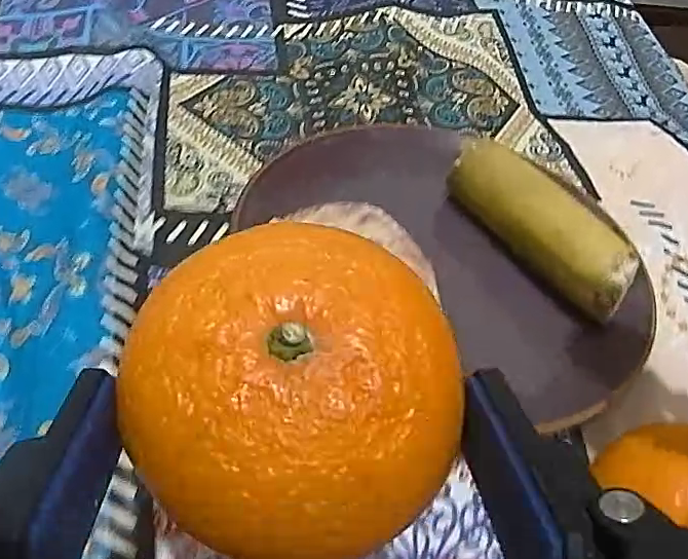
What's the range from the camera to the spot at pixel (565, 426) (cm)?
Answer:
21.1 cm.
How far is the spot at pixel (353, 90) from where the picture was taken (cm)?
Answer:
36.2 cm.
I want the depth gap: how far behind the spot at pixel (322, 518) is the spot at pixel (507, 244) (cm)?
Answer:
19.9 cm.
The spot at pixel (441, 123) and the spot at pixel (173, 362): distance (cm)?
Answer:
29.8 cm.
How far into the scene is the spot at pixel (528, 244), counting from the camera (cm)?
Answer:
27.7 cm.
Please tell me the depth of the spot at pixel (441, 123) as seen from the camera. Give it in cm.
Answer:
36.4 cm.
